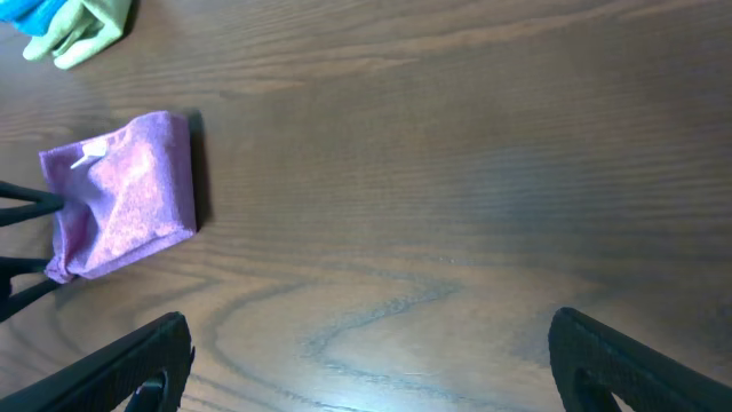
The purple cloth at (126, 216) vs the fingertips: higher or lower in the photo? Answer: higher
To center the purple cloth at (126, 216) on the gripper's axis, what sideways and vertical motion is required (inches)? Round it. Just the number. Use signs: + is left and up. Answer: [8, -3]
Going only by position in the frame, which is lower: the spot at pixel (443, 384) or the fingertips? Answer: the spot at pixel (443, 384)
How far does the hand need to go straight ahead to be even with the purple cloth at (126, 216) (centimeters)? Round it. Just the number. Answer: 21
